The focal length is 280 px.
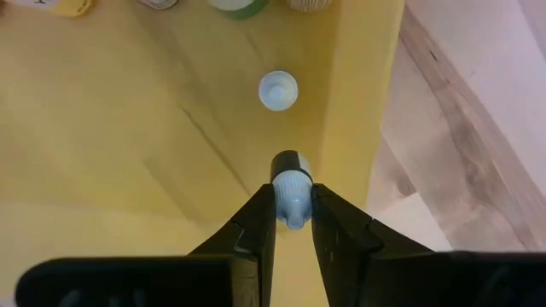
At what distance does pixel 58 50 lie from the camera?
6.28 inches

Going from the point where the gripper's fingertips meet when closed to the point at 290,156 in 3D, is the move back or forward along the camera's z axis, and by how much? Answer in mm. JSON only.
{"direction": "forward", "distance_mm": 19}

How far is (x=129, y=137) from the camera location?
0.561 feet

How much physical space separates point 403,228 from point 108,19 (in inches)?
8.42

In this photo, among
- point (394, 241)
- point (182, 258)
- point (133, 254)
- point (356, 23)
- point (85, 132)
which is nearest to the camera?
point (182, 258)

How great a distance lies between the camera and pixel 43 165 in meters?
0.180

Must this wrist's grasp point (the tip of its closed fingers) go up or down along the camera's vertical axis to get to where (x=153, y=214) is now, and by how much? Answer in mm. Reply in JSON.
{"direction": "down", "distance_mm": 23}

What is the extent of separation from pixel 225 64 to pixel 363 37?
0.248 ft

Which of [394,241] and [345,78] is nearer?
[394,241]

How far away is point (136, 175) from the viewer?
17.7cm

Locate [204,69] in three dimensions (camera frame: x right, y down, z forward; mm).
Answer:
(-38, -47, 157)

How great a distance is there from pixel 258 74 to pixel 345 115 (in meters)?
0.054

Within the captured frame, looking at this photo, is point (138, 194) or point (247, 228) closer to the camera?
point (247, 228)

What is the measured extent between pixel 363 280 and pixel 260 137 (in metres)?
0.112

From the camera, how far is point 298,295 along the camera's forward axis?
0.194 meters

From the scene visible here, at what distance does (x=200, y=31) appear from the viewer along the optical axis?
0.151m

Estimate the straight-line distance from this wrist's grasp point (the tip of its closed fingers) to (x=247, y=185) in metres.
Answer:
0.070

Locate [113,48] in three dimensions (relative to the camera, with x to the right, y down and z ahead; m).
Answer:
(-0.090, -0.059, 0.157)

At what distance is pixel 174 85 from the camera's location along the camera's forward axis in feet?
0.526

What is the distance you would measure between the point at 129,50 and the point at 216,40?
0.167ft

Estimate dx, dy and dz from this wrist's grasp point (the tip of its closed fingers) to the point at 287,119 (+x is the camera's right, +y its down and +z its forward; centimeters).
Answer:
(-0.1, -3.7, 5.2)

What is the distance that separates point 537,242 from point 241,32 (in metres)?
0.219

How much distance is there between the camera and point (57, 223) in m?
0.192

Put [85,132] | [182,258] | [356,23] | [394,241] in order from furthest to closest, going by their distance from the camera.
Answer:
[85,132]
[356,23]
[394,241]
[182,258]

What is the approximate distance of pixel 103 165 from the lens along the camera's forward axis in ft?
0.582

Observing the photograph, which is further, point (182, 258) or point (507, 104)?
point (507, 104)

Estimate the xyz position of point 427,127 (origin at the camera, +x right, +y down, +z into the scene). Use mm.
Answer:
(89, -14, 157)
